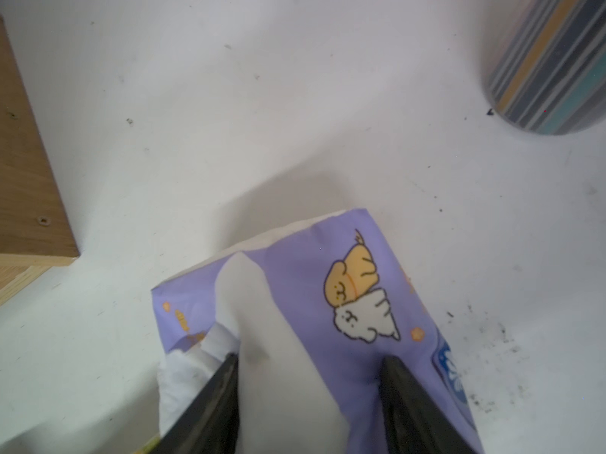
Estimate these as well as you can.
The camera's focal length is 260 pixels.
Would the striped cup located at 572,67 appear on the left or right if this photo were shown mirrored?
left

Should I advise someone starting from the striped cup located at 572,67 to search to the right in the image for the purple pack located at 355,283?
no

